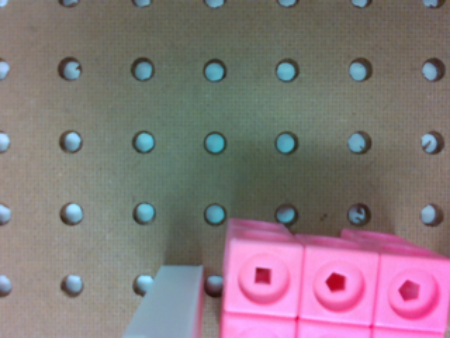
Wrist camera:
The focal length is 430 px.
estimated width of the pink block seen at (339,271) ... 1.9 centimeters
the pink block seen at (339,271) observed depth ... 11.4 centimeters
